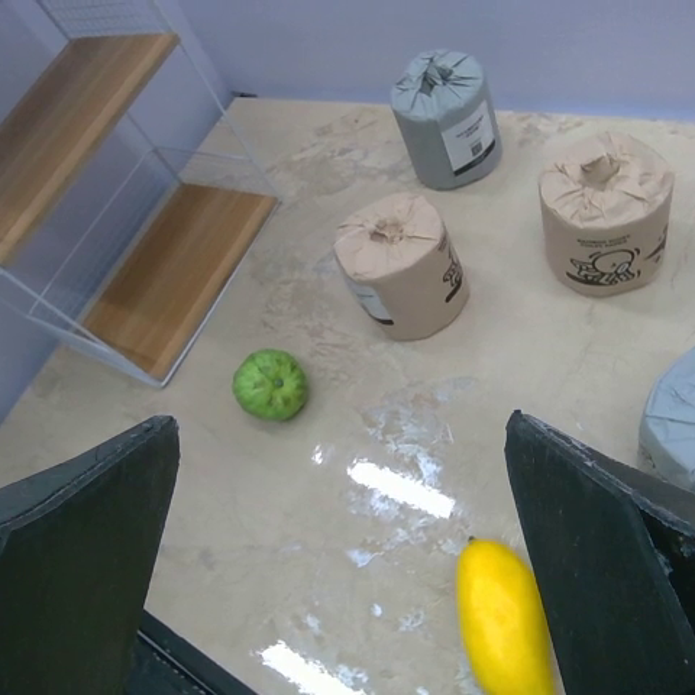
Tearing strips off a print of this image starting at its top, which of the green fruit @ column 270, row 380 or the yellow fruit @ column 504, row 630 is torn away first? -> The green fruit.
From the point of view of a person staring straight into this camera, is the yellow fruit @ column 504, row 630 toward their right or left? -> Left.
When packing items in order from the camera's right side to its left side, would the gripper be packed after the yellow fruit @ column 504, row 630? -> Yes.
